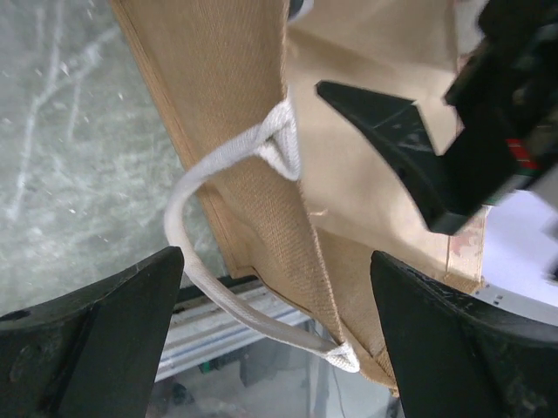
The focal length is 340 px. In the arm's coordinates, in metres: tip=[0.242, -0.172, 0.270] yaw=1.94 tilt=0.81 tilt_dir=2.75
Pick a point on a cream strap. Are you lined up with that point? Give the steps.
Cream strap: at (270, 139)
Spot straight below the gripper: (135, 167)
Gap right in the image ≈ 0.004 m
Gap up in the image ≈ 0.048 m
Image right, in the arm's axes = (cos(yaw), sin(yaw)) = (cos(1.94), sin(1.94)) = (-0.361, 0.933)
Image up, in the arm's axes = (-sin(yaw), cos(yaw)) = (-0.933, -0.361)
Move = gap right × image right + gap up × image up = 0.004 × (-0.361, 0.933) + 0.048 × (-0.933, -0.361) = (-0.046, -0.014) m
Goal = tip + move = (0.242, -0.172) + (-0.046, -0.014) = (0.196, -0.186) m
Length of the move = √((-0.046)² + (-0.014)²) = 0.048 m
Lined up (within 0.02 m)? 0.048 ≥ 0.02, so no
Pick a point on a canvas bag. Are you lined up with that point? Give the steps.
Canvas bag: at (218, 61)
Spot straight below the gripper: (135, 167)
Gap right in the image ≈ 0.014 m
Gap up in the image ≈ 0.085 m
Image right, in the arm's axes = (cos(yaw), sin(yaw)) = (cos(1.94), sin(1.94)) = (-0.361, 0.933)
Image up, in the arm's axes = (-sin(yaw), cos(yaw)) = (-0.933, -0.361)
Move = gap right × image right + gap up × image up = 0.014 × (-0.361, 0.933) + 0.085 × (-0.933, -0.361) = (-0.084, -0.018) m
Goal = tip + move = (0.242, -0.172) + (-0.084, -0.018) = (0.158, -0.190) m
Length of the move = √((-0.084)² + (-0.018)²) = 0.086 m
Lined up (within 0.02 m)? 0.086 ≥ 0.02, so no
